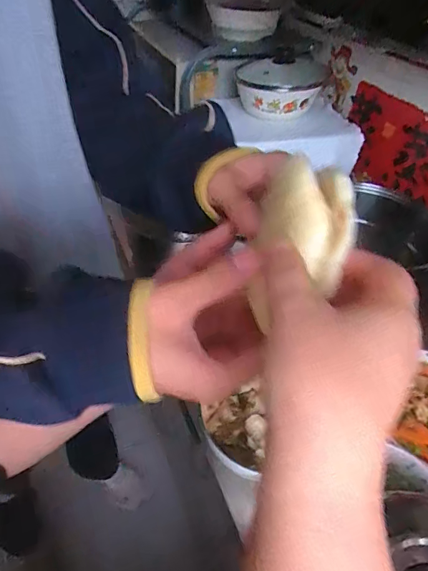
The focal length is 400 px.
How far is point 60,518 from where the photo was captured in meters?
1.116

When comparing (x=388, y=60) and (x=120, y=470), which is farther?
(x=120, y=470)

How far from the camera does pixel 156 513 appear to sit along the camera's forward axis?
3.831 ft

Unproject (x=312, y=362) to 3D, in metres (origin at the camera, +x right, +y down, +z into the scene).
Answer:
(0.037, 0.028, 0.149)

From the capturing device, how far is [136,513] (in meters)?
1.160

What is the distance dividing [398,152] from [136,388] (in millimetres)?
897

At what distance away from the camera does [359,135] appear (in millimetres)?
884

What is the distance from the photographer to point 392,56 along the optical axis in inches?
36.86

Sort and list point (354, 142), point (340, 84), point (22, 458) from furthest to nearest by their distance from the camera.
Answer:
point (340, 84)
point (354, 142)
point (22, 458)

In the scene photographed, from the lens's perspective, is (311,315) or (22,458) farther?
(22,458)

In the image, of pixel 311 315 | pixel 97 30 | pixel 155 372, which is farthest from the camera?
pixel 97 30

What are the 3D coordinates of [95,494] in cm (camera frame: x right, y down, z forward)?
(-34.1, 60.1, 116.2)

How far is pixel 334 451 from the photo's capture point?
0.134 m

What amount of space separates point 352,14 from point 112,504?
145.9 cm

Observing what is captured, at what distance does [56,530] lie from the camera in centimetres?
110.3

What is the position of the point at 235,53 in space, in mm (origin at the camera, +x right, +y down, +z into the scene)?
(53, -569, 990)

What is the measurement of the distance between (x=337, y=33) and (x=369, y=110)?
0.224 m

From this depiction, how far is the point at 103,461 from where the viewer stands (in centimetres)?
120.0

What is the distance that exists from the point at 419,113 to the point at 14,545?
1431 millimetres

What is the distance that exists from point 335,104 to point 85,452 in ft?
3.950

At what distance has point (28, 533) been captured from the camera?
42.57 inches

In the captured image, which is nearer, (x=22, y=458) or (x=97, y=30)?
(x=22, y=458)

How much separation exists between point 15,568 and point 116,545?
25.2 centimetres
